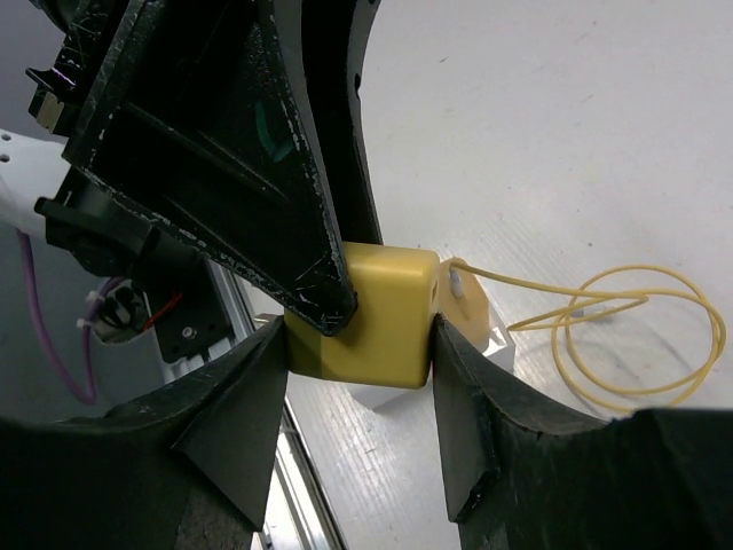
- Distance of pixel (x=80, y=79) from the lens, in meters? Tell me briefly.
- It's 0.118 metres away.
- how about pixel (x=686, y=319), is it farther than 0.74 metres from the camera
- No.
- What distance is pixel (x=645, y=264) from the camera at, in meters? Tell me briefly.
- It's roughly 0.349 metres from the lens.
- Pixel (x=270, y=521) is how far from the camera, in meters? Tell me briefly.
- Maybe 0.338 metres.
- Range to pixel (x=363, y=526), in meters? Tell me briefly.
- Somewhere near 0.321 metres.
- Depth of pixel (x=305, y=337) minus depth of pixel (x=119, y=476), in meters? Tell me briefly.
- About 0.082 metres.
- How distant is pixel (x=270, y=521) from pixel (x=645, y=264), in meters? Tell me briefly.
- Roughly 0.350 metres in a straight line.
